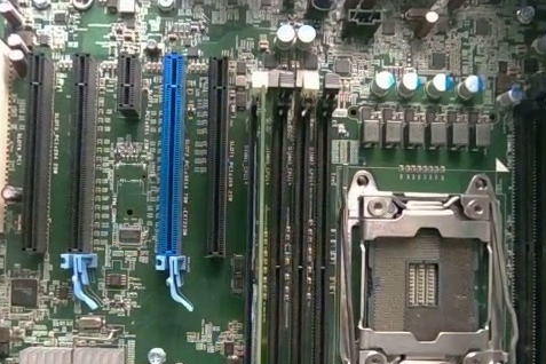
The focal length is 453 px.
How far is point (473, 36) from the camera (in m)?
0.21
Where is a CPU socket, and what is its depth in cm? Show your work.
Location: (429, 275)
Opposite edges: (341, 284), (501, 284)
Apparent size = 501 − 341 = 160 px
Actual size ≈ 7.6 cm
Depth = focal length × actual size / apparent size = 453 × 7.6 / 160 = 21.5 cm
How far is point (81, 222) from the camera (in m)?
0.20
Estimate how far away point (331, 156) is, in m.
0.21
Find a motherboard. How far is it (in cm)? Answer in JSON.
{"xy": [148, 307], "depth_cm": 20.7}
